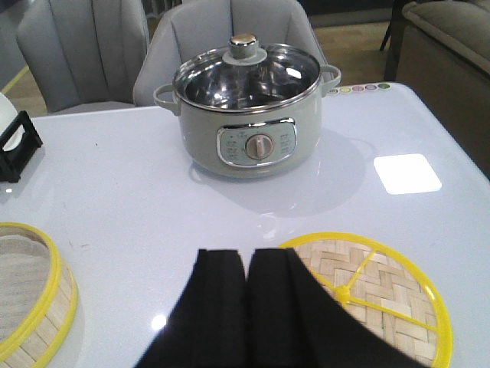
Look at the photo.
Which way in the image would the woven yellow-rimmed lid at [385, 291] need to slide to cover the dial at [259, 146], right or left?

left

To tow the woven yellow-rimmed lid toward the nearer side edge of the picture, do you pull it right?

yes

